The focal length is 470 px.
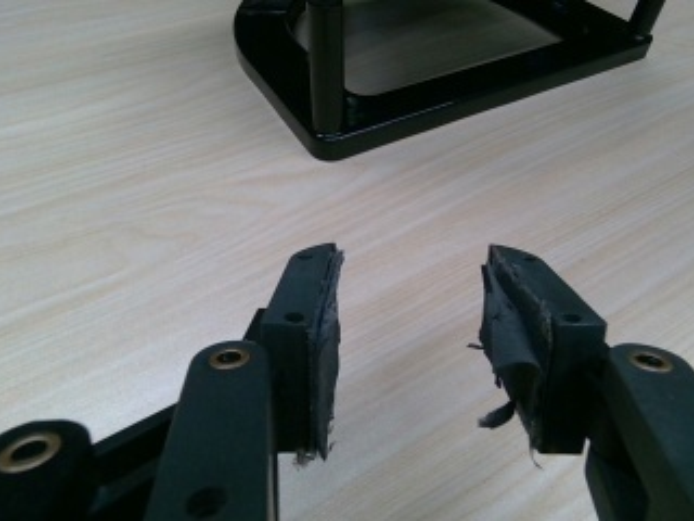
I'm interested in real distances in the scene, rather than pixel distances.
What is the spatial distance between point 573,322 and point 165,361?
5.91 inches

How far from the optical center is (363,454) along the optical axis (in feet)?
0.515

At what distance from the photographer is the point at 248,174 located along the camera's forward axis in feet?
0.808

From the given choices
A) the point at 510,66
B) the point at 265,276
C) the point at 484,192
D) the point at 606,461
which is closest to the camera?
the point at 606,461

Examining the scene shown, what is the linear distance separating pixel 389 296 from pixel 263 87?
164 millimetres

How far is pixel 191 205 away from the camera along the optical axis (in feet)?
0.760

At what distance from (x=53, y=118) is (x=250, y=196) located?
0.137 metres

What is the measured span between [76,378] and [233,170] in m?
0.122

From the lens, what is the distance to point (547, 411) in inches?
3.00

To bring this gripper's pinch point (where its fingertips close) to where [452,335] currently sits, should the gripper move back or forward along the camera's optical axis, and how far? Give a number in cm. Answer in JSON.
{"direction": "forward", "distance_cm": 7.2}

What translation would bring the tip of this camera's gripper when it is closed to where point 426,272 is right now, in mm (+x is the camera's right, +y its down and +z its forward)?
(19, -2, 93)

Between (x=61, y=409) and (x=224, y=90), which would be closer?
(x=61, y=409)

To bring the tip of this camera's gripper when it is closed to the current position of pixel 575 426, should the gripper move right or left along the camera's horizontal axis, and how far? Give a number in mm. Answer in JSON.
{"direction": "right", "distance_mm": 22}

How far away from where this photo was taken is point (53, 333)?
0.187 m

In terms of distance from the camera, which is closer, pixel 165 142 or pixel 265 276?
pixel 265 276

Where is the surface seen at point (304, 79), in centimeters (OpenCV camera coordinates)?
(-2.5, -10.6, 27.8)

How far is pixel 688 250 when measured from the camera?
0.213 meters

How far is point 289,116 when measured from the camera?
0.866ft

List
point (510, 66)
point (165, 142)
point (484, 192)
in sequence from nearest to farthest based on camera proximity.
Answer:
point (484, 192) < point (165, 142) < point (510, 66)

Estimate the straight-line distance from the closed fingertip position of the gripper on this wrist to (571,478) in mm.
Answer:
95

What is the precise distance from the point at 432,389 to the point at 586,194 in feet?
0.460

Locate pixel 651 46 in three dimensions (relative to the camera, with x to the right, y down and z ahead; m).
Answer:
(0.230, -0.162, 0.341)

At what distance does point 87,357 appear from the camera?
181mm

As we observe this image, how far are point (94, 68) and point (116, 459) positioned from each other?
1.051 feet

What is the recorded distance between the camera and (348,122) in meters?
0.251

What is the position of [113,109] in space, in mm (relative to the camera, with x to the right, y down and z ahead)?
(-137, -89, 283)

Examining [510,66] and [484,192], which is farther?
[510,66]
